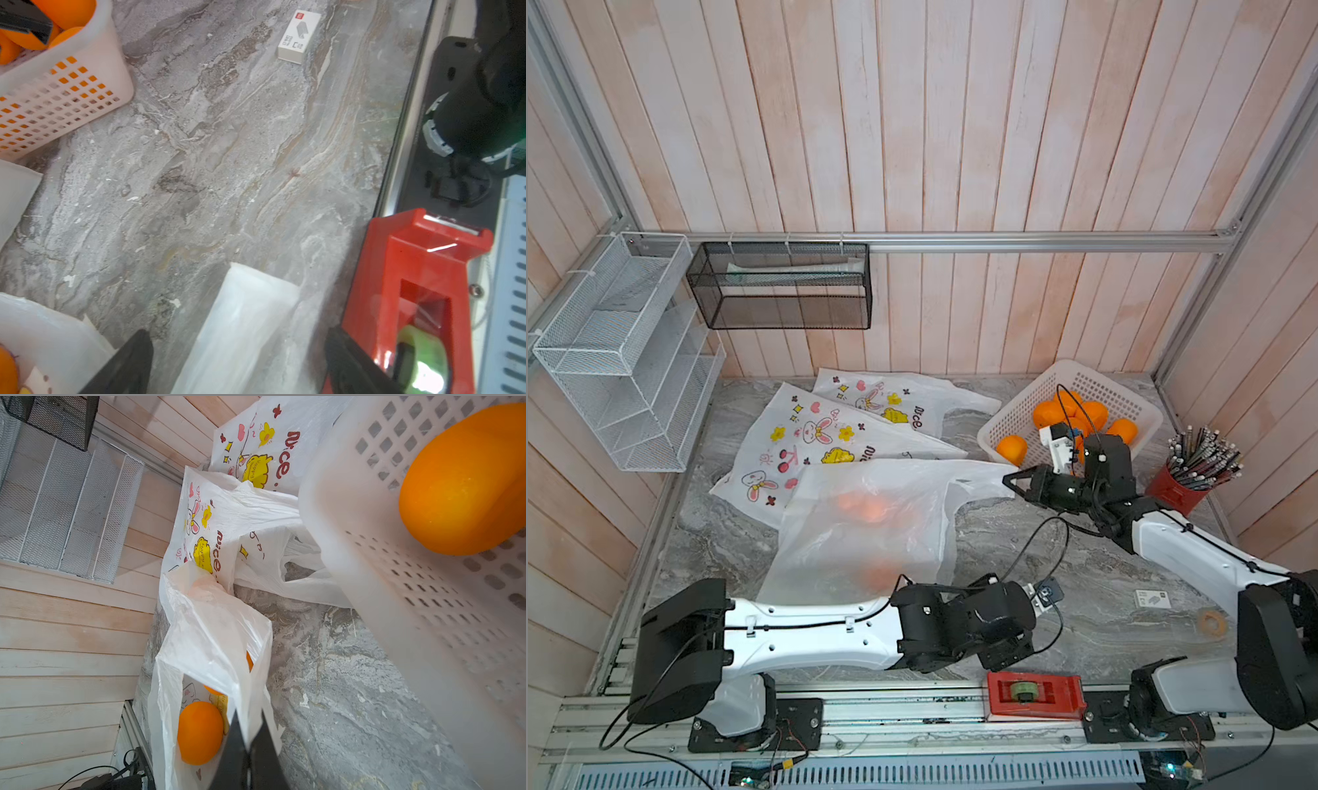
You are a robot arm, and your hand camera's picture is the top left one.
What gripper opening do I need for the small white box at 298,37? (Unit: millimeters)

Around 31 millimeters, I'd say.

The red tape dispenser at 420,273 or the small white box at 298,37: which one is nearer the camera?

The red tape dispenser is closer.

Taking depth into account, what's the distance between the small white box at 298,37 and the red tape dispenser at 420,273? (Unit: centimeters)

About 25.6 centimeters apart.

